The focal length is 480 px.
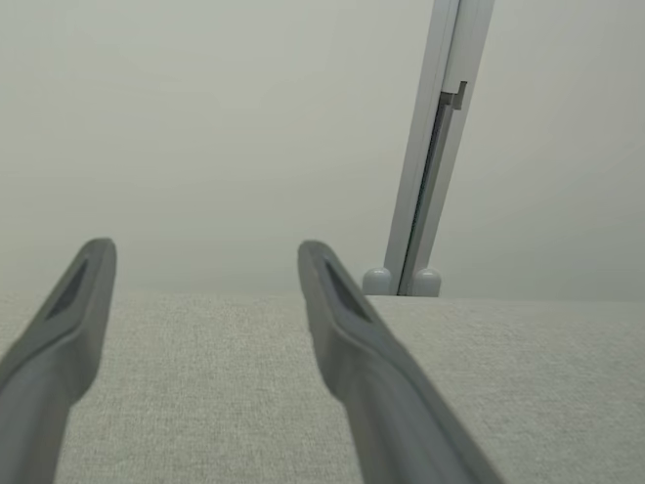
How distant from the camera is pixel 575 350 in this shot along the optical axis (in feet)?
1.219

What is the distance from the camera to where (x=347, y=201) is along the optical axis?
2.212 feet

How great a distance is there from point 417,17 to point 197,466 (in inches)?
21.38

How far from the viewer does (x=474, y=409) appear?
0.294 meters

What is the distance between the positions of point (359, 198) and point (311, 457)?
46.5cm

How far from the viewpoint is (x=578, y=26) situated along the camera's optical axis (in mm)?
624

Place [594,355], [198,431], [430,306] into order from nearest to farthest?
[198,431] < [594,355] < [430,306]

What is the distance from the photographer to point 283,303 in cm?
38.2

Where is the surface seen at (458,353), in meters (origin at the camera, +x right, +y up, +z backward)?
(0.088, -0.074, -0.346)

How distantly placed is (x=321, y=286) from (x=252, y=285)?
62.7cm

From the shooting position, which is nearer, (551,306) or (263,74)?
(551,306)

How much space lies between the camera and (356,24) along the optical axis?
22.54 inches

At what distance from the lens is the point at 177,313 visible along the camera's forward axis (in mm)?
352

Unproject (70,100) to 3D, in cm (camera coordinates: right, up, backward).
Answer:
(-31.1, 17.9, -54.5)

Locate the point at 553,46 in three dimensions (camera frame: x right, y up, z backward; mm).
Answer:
(276, 238, -629)

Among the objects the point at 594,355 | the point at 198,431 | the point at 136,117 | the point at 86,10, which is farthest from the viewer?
the point at 136,117

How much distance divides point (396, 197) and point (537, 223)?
208mm

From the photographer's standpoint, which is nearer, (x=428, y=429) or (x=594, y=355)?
(x=428, y=429)

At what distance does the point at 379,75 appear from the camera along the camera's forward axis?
1.987ft

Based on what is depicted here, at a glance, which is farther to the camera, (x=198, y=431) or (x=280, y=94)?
(x=280, y=94)

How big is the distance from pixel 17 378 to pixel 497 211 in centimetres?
72.2

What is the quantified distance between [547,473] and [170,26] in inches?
21.18

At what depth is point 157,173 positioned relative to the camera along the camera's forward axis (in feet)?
1.992
